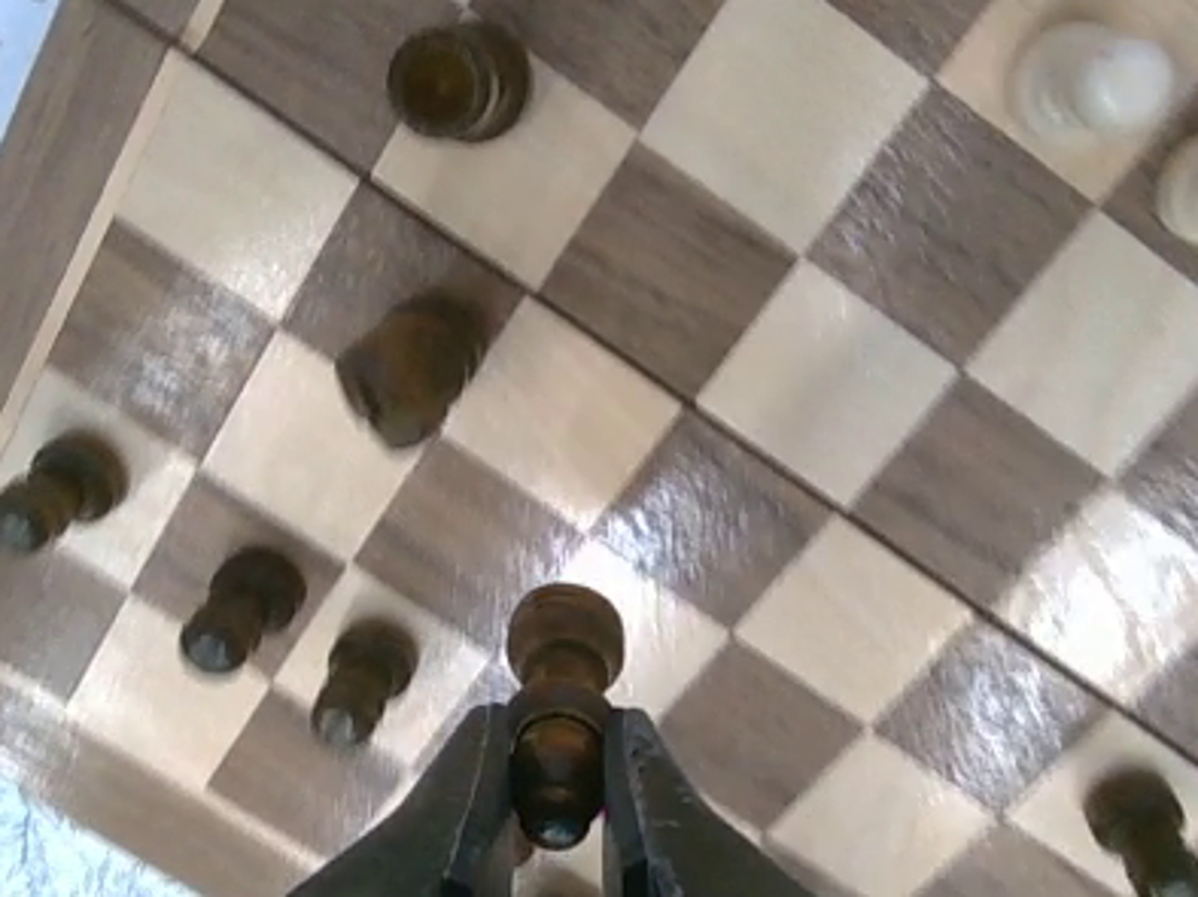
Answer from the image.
The width across the brown chessmen at pixel (77, 475) works out to 1.1 centimeters.
